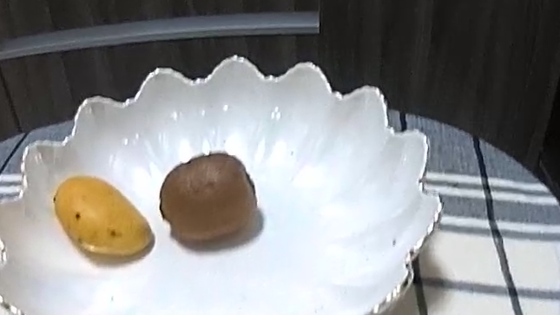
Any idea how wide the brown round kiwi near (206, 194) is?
6 centimetres.

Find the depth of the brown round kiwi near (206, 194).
33 centimetres.

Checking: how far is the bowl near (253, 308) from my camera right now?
32 centimetres.

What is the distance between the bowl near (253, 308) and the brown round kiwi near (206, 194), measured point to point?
8 centimetres.

